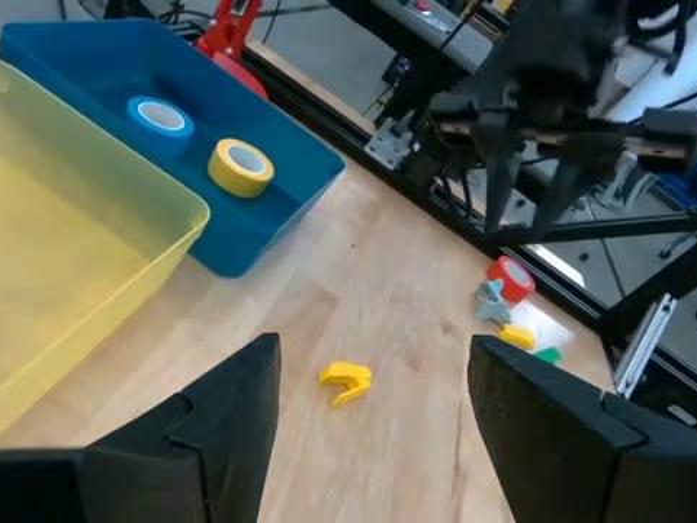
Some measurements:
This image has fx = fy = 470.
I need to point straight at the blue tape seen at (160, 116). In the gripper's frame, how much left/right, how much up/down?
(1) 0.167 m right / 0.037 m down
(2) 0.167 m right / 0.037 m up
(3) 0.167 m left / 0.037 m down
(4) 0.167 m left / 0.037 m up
(4)
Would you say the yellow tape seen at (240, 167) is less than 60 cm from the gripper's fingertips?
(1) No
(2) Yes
(2)
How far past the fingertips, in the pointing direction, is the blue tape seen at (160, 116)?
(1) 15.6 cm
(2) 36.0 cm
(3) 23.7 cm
(2)
